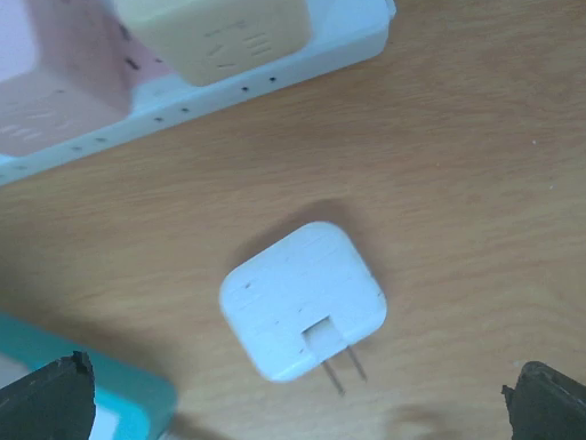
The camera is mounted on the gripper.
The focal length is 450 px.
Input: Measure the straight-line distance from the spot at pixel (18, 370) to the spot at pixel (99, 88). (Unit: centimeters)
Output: roughly 11.9 cm
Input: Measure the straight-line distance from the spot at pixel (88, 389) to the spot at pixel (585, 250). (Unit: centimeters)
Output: roughly 20.5 cm
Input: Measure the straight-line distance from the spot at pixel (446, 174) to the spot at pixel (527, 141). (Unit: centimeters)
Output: roughly 3.9 cm
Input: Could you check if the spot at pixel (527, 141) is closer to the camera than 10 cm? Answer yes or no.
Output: No.
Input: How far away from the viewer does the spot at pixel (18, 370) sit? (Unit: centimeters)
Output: It's roughly 18.3 cm from the lens.
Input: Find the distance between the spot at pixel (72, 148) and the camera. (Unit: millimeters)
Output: Close to 207 mm.
